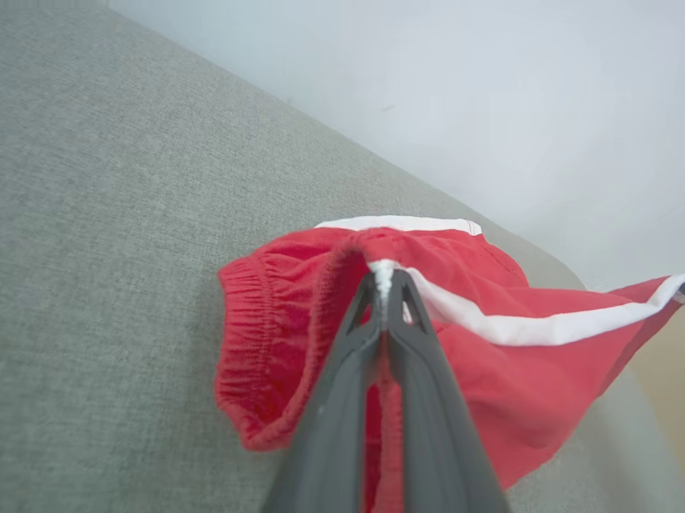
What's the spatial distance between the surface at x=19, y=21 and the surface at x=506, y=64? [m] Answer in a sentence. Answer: The distance of the surface at x=19, y=21 from the surface at x=506, y=64 is about 0.536 m.
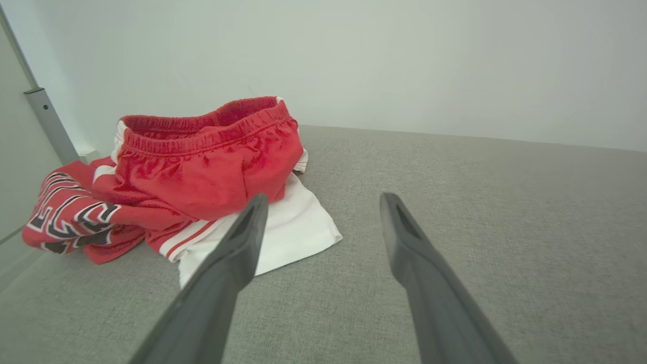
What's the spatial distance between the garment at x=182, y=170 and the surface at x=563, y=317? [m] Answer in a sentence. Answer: The distance of the garment at x=182, y=170 from the surface at x=563, y=317 is about 0.328 m.
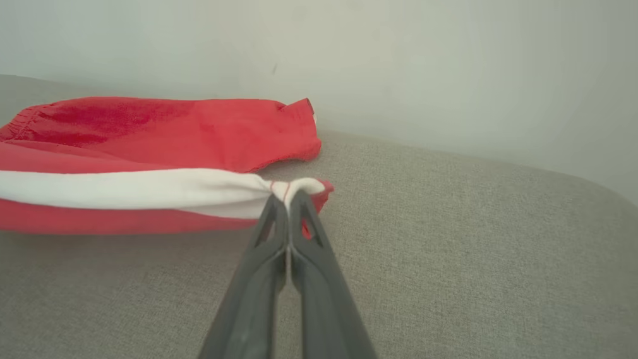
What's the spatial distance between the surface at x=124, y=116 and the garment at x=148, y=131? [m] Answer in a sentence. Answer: The distance of the surface at x=124, y=116 from the garment at x=148, y=131 is about 0.038 m.
